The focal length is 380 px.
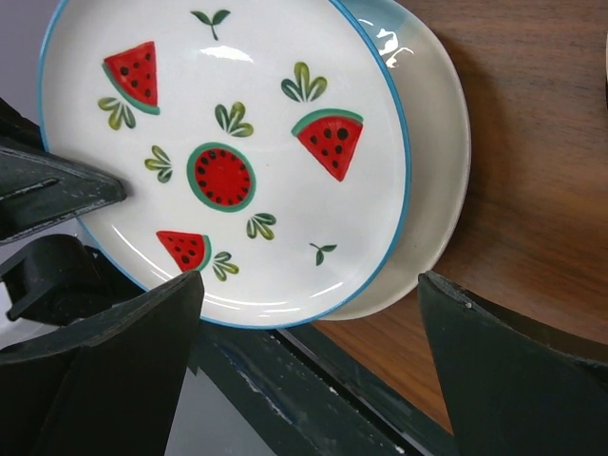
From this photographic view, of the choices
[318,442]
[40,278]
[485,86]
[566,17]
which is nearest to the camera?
[566,17]

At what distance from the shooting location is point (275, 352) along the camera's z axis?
0.349 metres

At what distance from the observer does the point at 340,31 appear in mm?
153

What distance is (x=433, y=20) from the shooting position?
0.728 feet

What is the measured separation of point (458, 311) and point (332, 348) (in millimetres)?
216

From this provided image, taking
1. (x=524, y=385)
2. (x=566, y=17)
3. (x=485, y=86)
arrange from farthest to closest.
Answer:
(x=485, y=86) > (x=566, y=17) > (x=524, y=385)

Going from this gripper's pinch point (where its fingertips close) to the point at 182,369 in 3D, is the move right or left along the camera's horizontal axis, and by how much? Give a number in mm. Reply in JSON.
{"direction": "left", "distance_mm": 43}

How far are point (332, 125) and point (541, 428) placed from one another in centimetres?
14.0

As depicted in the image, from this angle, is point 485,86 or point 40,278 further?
point 40,278

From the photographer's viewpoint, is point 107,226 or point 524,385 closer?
point 524,385

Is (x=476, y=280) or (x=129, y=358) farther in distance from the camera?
(x=476, y=280)

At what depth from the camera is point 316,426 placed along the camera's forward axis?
324 millimetres

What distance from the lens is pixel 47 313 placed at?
0.357 m

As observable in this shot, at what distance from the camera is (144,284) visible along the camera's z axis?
0.792 feet

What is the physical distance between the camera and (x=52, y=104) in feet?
0.660

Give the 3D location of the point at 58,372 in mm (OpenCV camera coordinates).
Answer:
(-45, 25, 66)

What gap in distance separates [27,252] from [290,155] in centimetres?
33.2

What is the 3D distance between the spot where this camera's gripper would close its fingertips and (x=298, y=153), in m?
0.069

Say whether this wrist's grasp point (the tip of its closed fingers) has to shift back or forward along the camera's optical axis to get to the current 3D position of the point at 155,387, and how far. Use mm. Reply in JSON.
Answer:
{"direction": "back", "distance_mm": 43}

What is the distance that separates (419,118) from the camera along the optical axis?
0.197 metres

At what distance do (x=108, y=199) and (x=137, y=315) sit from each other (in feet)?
0.482

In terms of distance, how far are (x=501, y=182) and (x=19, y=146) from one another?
10.53 inches

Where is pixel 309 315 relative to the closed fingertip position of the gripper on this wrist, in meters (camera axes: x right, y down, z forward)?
(0.000, 0.029, 0.067)

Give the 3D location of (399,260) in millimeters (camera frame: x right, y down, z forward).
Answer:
(50, 15, 215)

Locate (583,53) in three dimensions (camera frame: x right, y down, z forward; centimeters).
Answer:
(13.1, -8.7, 17.8)

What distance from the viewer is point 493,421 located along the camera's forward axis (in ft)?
0.290
